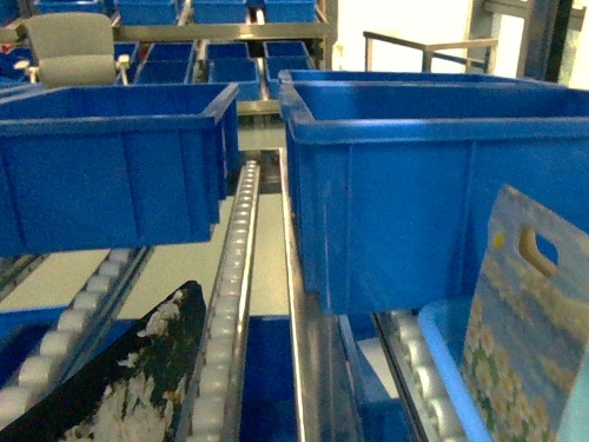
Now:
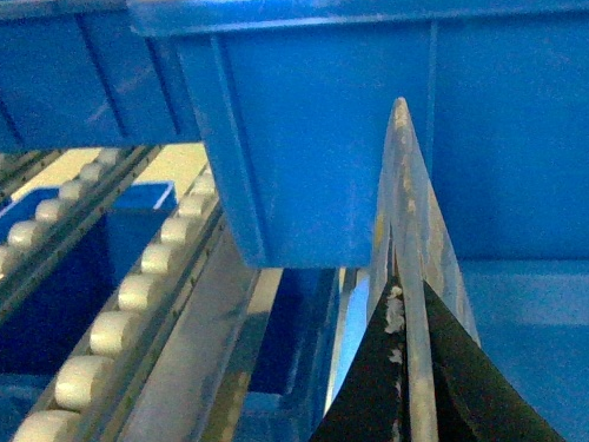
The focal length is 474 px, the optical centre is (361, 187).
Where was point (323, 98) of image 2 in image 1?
[404, 185]
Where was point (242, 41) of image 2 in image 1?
[362, 150]
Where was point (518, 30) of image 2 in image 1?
[514, 147]
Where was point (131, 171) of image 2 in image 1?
[129, 271]
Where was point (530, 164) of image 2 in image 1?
hidden
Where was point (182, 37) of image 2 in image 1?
[326, 146]
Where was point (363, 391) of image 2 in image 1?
on the gripper
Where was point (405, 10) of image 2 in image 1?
[460, 135]
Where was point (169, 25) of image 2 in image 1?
[323, 138]
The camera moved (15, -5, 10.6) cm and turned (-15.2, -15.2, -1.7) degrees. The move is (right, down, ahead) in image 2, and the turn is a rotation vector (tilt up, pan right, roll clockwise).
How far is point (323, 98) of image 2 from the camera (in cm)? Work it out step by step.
In image 1: (404, 185)
Lens distortion: small
With the camera's turn undone = (404, 185) rotated by (15.2, 15.2, 1.7) degrees = (544, 54)
Parallax in x = 544 - 323 = 221 px
Pixels from centre = 544 - 361 = 183 px
Depth = (focal length · move right - pixels from centre · move ahead) / parallax = (474 · 15 - 183 · 10.6) / 221 = (7110 - 1939.8) / 221 = 5170.2 / 221 = 23.4 cm
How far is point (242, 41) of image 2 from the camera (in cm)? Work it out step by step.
In image 1: (362, 150)
Lens distortion: small
With the camera's turn undone = (362, 150) rotated by (15.2, 15.2, 1.7) degrees = (499, 15)
Parallax in x = 499 - 242 = 257 px
Pixels from centre = 499 - 361 = 138 px
Depth = (focal length · move right - pixels from centre · move ahead) / parallax = (474 · 15 - 138 · 10.6) / 257 = (7110 - 1462.8) / 257 = 5647.2 / 257 = 22.0 cm
